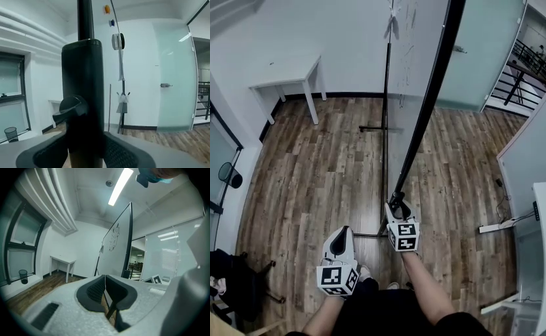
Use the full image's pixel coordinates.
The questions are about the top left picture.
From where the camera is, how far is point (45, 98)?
5.697 ft

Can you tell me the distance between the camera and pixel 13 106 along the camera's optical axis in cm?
117.6

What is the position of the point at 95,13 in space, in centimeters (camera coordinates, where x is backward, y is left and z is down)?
(-218.8, 18.7, -200.2)

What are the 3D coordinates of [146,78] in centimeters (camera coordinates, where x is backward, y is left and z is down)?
(-187.8, -88.2, -12.7)

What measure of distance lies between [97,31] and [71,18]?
117.0 centimetres

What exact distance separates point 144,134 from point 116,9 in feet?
10.01

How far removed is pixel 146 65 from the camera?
6.128 feet

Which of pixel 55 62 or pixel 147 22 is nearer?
pixel 147 22

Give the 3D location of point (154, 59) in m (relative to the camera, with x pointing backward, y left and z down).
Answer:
(-1.823, -1.051, -0.518)

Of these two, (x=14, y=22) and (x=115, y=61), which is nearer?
(x=14, y=22)

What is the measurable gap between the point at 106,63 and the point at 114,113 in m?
1.16

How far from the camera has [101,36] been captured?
6.773ft

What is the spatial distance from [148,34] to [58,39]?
1949 millimetres

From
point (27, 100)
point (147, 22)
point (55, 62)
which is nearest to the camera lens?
point (27, 100)

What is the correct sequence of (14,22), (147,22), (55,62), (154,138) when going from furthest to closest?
(55,62)
(147,22)
(154,138)
(14,22)

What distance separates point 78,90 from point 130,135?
206.0 centimetres

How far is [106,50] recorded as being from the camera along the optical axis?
205.1cm

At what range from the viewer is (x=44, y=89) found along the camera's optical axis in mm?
1720

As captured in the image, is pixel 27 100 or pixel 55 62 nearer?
pixel 27 100

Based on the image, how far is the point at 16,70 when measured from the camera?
4.198 ft

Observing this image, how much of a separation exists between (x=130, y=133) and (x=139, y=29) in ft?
7.53

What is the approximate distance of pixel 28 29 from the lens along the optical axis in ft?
3.35

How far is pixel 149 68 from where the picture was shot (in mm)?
1855
